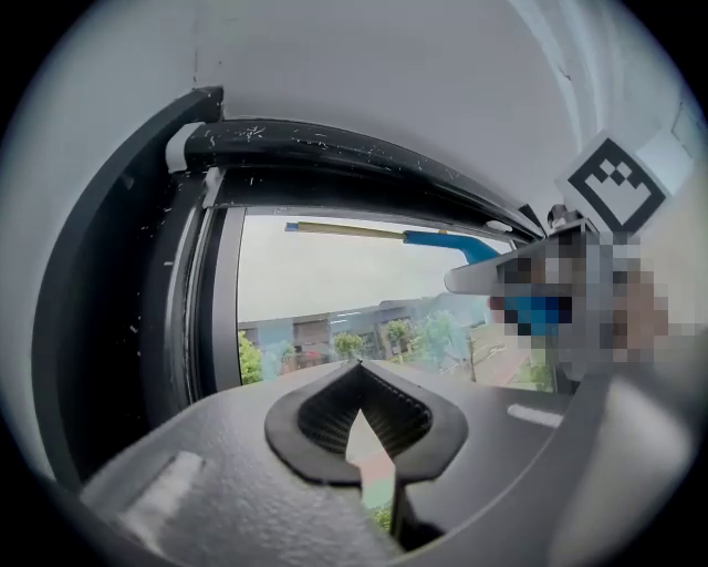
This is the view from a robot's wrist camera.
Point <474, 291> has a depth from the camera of 11.8 cm.
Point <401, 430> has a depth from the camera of 6.5 cm.
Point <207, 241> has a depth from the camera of 8.8 cm.
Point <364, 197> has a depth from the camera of 13.1 cm.
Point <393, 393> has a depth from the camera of 7.1 cm.
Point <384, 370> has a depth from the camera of 9.0 cm.
